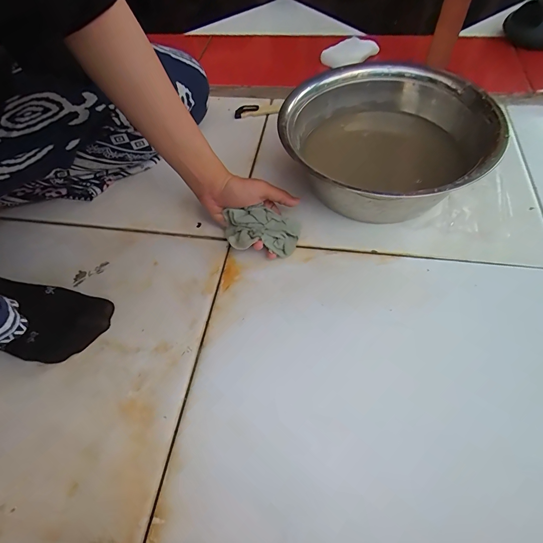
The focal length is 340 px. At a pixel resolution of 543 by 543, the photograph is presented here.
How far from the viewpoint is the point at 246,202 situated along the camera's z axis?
0.418 metres

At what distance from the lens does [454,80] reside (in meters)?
0.460

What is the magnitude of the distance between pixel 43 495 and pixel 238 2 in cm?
165.6

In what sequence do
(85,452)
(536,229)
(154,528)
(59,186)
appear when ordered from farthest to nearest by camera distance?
(59,186)
(536,229)
(85,452)
(154,528)

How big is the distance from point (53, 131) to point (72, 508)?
409 mm

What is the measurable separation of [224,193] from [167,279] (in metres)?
0.131

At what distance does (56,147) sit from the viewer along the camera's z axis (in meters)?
0.430

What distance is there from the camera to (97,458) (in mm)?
322

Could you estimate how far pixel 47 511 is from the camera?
0.301 meters

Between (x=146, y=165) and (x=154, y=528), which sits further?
(x=146, y=165)

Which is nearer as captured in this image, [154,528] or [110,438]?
[154,528]

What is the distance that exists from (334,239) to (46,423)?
0.378 metres

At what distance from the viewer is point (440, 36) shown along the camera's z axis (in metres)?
0.509

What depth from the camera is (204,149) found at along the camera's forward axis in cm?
39.2

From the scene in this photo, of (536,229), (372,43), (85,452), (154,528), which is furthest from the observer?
(372,43)

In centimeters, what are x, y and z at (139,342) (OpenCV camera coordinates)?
(-14.7, 7.9, 38.1)

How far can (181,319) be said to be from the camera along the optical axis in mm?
398

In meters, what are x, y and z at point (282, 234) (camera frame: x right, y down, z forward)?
(0.014, -0.045, 0.416)

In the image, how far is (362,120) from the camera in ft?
1.770

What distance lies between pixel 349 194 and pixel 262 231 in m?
0.113

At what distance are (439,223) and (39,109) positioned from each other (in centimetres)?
51.4

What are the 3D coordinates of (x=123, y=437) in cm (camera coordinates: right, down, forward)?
(-14.3, 16.0, 32.8)

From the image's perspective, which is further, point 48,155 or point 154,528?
point 48,155
